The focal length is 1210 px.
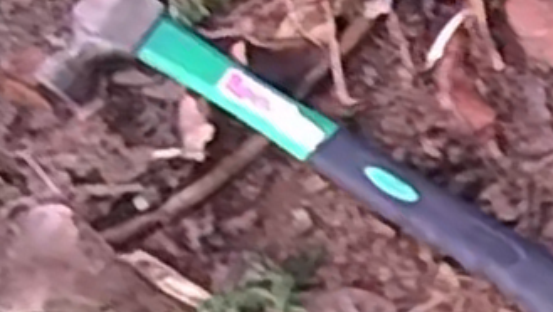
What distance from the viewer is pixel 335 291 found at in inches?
20.44

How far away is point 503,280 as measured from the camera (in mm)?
499

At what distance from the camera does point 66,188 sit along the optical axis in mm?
530

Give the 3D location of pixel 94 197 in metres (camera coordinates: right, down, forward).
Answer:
(-0.079, 0.018, 0.527)

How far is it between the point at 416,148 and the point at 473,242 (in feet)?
0.174

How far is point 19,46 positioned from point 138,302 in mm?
128

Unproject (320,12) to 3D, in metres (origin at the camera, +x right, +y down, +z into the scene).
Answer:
(0.019, -0.063, 0.532)

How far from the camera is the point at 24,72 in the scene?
21.02 inches

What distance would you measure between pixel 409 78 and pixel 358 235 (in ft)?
0.243

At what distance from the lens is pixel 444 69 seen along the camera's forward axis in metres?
0.532

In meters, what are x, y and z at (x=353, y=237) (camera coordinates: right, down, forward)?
(0.034, 0.036, 0.529)

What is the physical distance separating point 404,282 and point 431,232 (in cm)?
2.9

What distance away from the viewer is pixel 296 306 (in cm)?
51.0

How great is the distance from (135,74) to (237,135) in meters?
0.053

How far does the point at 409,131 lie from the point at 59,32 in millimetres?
163

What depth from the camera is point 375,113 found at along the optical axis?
0.535 meters

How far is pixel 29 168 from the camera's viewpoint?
1.713ft

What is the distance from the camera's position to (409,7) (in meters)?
0.537
